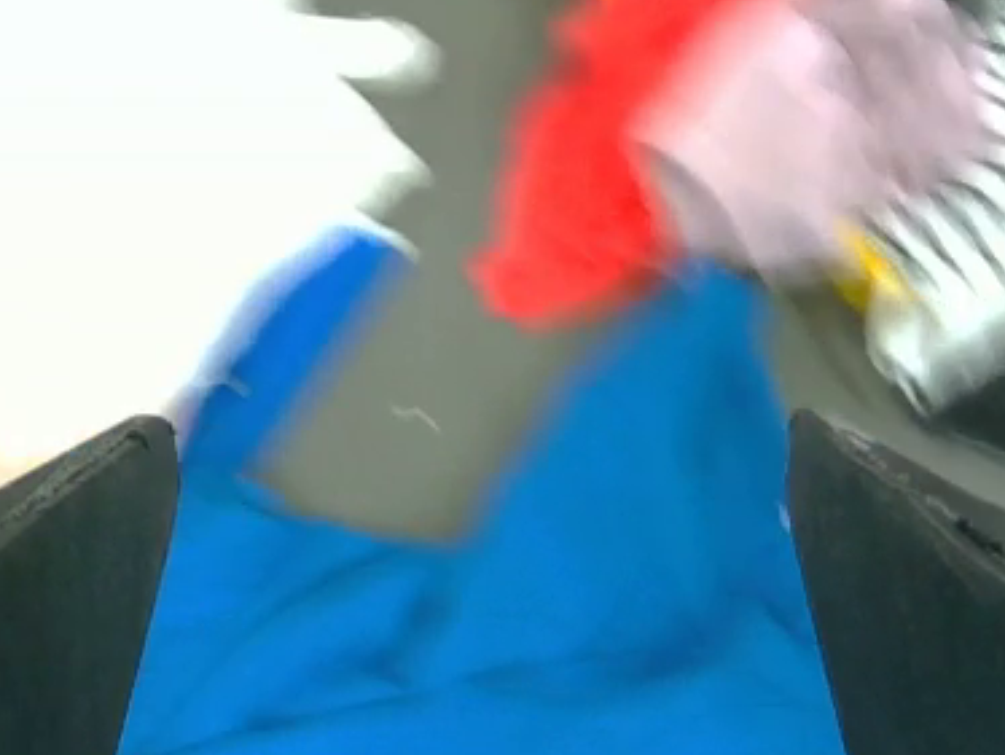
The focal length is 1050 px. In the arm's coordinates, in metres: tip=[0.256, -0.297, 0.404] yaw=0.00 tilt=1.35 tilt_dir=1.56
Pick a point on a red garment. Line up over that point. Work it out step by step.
Red garment: pixel (579, 240)
Where the gripper would land: (439, 714)
Offset right in the picture ≈ 0.073 m
Offset up in the picture ≈ 0.248 m
Picture right, in the arm's axes = (cos(yaw), sin(yaw)) = (cos(0.00), sin(0.00)) = (1.000, 0.000)
Picture up, in the arm's axes = (-sin(yaw), cos(yaw)) = (0.000, 1.000)
Move = offset right * picture right + offset up * picture up = 0.073 * (1.000, 0.000) + 0.248 * (0.000, 1.000) = (0.073, 0.248) m
New position = tip + move = (0.256, -0.297) + (0.073, 0.248) = (0.329, -0.049) m
Length of the move = sqrt(0.073^2 + 0.248^2) = 0.259 m
Lined up to begin with (within 0.02 m)? 0.259 >= 0.02, so no
